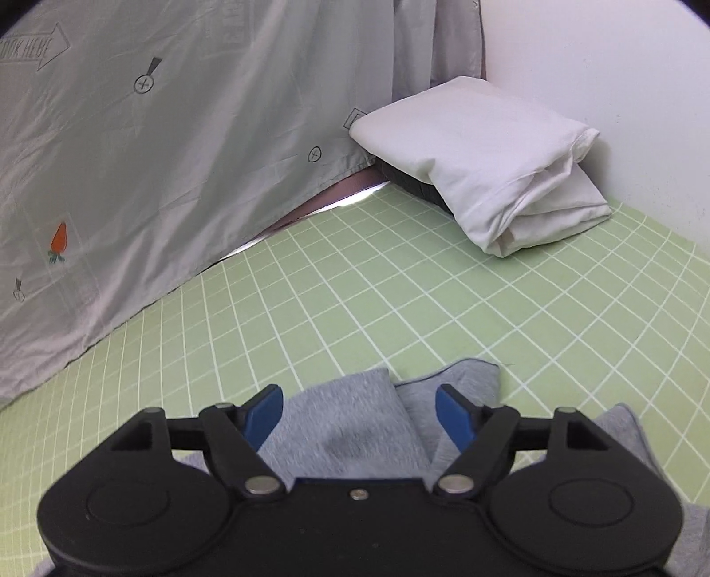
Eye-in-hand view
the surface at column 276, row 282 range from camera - 16.3 inches
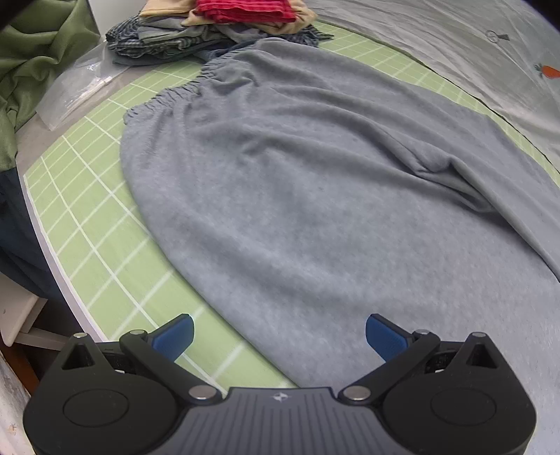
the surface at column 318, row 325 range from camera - 6.7 inches
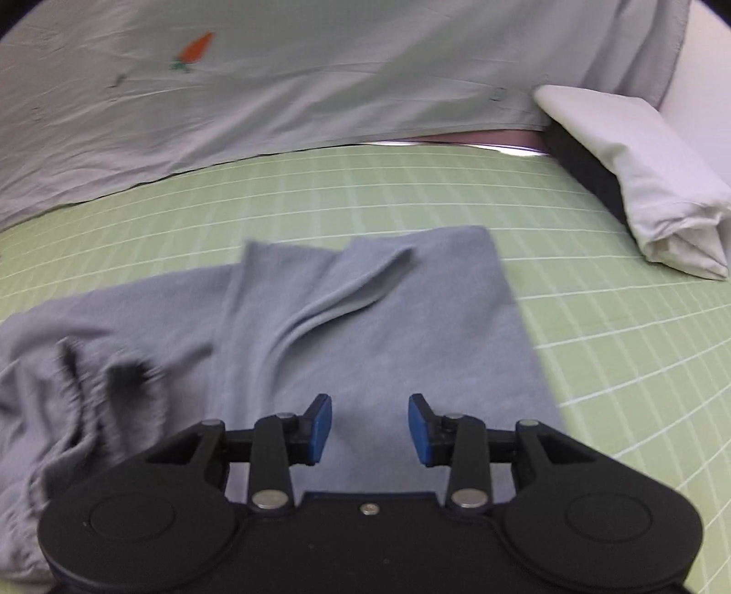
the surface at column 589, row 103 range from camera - 14.0 inches
